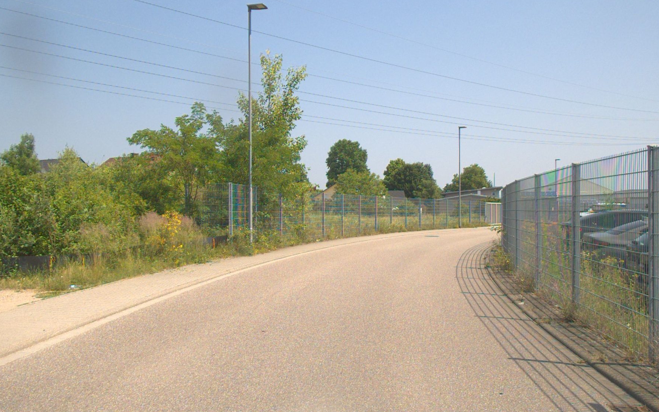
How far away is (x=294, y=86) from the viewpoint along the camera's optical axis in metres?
24.3

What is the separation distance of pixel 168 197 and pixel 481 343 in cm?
1676

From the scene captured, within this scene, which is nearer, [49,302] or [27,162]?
[49,302]

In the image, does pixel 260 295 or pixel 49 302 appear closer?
pixel 49 302

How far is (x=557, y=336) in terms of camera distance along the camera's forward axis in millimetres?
7402

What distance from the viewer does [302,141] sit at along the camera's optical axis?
78.2ft

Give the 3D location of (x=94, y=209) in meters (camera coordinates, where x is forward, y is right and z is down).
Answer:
(15.04, -5.88, 0.08)

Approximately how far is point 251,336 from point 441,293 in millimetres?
4732

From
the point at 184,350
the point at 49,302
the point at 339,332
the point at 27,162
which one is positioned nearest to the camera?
the point at 184,350

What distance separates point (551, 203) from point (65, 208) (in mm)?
9898

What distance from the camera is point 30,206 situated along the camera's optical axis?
39.1 feet

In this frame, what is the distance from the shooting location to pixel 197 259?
15.5m

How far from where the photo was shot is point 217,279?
12.8 metres

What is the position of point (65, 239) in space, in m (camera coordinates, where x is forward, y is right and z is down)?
(12.54, -5.50, 0.67)

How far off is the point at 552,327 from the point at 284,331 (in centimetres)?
354

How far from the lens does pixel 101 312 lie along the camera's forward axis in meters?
8.48

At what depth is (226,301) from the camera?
9.73 meters

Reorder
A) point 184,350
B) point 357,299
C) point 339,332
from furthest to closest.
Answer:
1. point 357,299
2. point 339,332
3. point 184,350

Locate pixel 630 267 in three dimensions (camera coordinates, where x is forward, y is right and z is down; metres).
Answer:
(6.58, 3.33, 0.65)

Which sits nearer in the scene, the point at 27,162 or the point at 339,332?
the point at 339,332

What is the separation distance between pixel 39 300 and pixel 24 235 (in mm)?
2728

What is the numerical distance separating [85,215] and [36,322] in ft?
19.6

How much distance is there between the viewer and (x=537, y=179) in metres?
10.9
